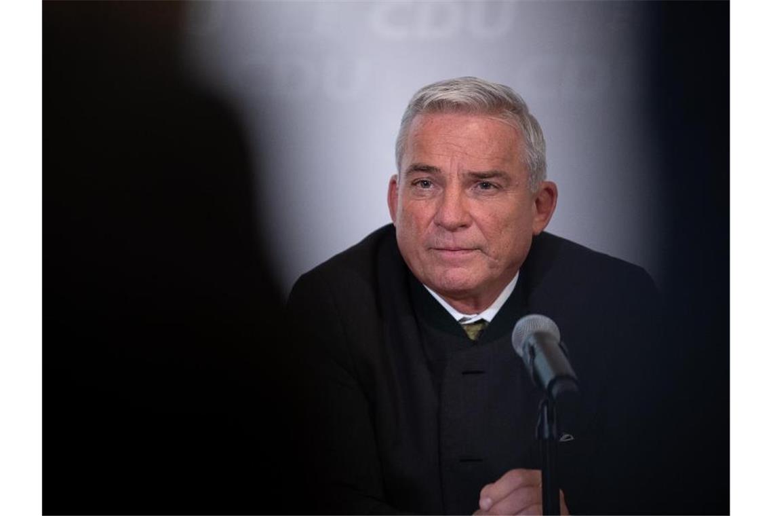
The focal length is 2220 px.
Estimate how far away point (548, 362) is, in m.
5.23
